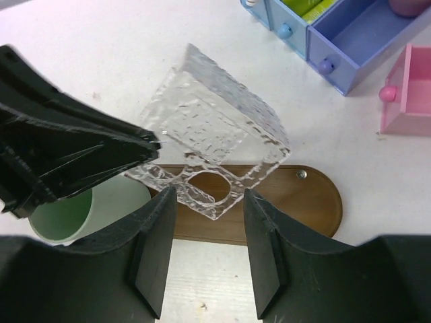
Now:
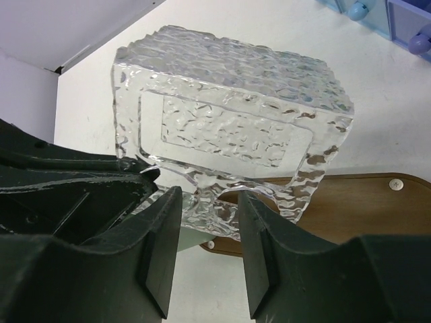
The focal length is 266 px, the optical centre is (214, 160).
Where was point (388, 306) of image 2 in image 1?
on the gripper
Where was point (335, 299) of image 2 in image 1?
on the gripper
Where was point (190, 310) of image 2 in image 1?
hidden
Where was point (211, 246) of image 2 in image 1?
hidden
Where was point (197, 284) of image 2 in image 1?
hidden
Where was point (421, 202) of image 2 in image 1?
[318, 188]
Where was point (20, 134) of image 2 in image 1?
moved
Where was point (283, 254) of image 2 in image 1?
on the gripper
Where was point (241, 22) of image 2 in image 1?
[183, 18]
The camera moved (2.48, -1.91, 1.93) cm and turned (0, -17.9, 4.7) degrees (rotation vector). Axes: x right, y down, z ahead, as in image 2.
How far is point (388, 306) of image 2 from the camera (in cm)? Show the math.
Same point in image 1: it moves with the camera, so can't triangulate
Depth ≈ 2.9 cm
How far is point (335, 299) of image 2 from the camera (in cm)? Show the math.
Same point in image 1: it moves with the camera, so can't triangulate
Depth ≈ 4.0 cm
